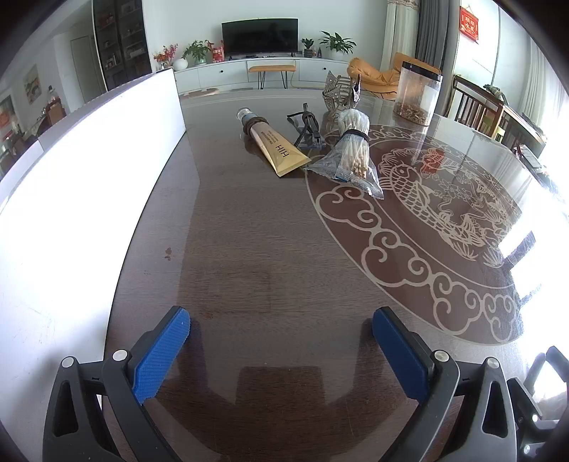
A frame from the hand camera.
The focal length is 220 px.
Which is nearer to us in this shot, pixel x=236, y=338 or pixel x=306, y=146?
pixel x=236, y=338
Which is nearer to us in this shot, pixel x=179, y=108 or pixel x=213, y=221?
pixel x=213, y=221
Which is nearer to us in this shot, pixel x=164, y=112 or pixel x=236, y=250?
pixel x=236, y=250
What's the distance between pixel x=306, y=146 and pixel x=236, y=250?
about 15.2 cm
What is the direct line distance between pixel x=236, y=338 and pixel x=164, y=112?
about 24.9 cm
